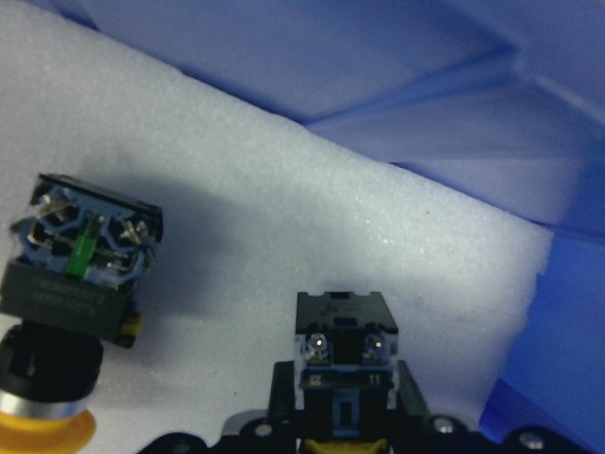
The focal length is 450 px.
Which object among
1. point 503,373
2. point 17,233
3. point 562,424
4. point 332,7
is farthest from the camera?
point 503,373

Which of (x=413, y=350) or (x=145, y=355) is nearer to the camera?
(x=145, y=355)

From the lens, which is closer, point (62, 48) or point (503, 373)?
point (62, 48)

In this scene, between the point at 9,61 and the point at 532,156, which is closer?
the point at 532,156

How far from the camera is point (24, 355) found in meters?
0.126

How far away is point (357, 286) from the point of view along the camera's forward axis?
0.174m

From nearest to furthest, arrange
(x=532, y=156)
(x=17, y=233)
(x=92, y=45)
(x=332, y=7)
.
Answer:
(x=332, y=7), (x=532, y=156), (x=17, y=233), (x=92, y=45)

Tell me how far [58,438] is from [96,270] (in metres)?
0.052

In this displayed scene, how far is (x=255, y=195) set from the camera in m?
0.160

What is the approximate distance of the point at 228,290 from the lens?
163 mm

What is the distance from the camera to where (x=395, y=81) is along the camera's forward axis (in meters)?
0.084

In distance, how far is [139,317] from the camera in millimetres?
143

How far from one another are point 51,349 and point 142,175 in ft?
0.195

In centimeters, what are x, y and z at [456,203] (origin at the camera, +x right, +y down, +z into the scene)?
(6.1, -0.9, 18.0)

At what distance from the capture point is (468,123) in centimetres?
8.6

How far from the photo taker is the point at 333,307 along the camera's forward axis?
0.485ft

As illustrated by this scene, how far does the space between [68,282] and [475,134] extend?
0.360 feet

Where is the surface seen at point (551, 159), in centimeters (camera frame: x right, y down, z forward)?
(4.9, -1.3, 8.9)

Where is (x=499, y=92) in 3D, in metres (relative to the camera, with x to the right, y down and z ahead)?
(0.029, -0.020, 0.067)

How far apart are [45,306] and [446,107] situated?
114mm

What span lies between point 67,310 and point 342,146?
0.103 meters

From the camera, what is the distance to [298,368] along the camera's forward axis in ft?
0.421

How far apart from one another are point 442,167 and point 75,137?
0.387 feet
